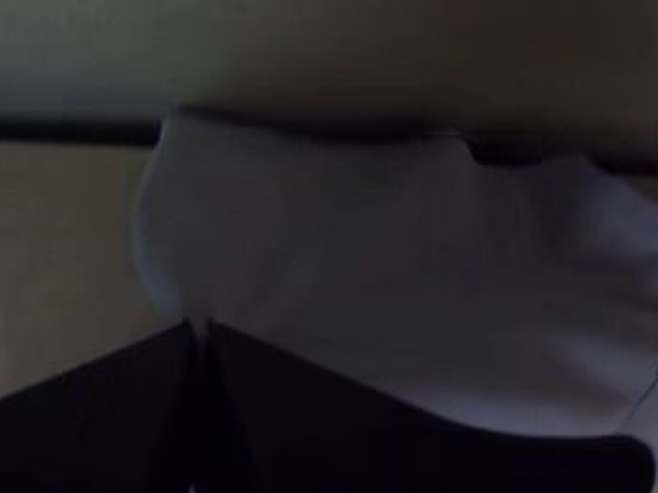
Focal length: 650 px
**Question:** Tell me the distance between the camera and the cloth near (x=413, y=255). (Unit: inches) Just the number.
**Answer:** 8

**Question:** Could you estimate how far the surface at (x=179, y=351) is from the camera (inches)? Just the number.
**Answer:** 3

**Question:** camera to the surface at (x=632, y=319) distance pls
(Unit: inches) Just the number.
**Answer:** 9

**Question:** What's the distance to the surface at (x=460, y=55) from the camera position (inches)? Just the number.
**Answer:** 8

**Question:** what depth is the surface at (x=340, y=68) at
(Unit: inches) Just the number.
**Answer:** 8

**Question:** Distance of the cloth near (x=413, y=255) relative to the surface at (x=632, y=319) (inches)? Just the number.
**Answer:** 4

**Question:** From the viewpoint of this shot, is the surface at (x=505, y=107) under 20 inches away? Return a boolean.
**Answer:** True

